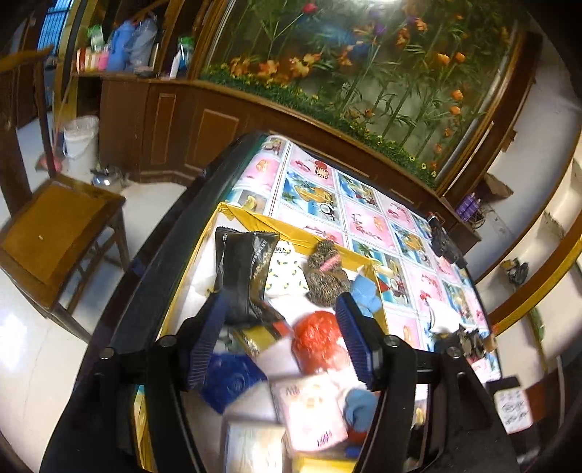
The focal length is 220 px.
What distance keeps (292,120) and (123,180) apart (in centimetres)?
111.8

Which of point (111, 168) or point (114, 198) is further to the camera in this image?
point (111, 168)

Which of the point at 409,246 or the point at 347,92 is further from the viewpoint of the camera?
the point at 347,92

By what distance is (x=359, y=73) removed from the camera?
935mm

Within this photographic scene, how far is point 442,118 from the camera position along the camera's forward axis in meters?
1.012

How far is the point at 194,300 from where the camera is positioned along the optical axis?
0.200 meters

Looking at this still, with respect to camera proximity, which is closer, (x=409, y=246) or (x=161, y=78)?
(x=409, y=246)

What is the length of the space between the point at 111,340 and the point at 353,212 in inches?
18.99

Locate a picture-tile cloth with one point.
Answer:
(367,218)

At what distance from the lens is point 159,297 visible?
0.635 ft

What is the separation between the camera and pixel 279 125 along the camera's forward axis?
112.6cm

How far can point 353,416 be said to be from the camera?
154mm

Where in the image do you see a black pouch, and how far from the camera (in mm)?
(241,273), 192 mm

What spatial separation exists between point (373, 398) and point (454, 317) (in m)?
0.317

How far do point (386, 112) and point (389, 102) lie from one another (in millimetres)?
72

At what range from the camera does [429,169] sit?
122.7 cm

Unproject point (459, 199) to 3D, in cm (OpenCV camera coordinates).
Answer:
(135.2, -29.6, 126.5)

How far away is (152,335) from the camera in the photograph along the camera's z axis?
0.164m

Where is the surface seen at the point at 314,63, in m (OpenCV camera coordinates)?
(0.183, -0.940, 0.919)
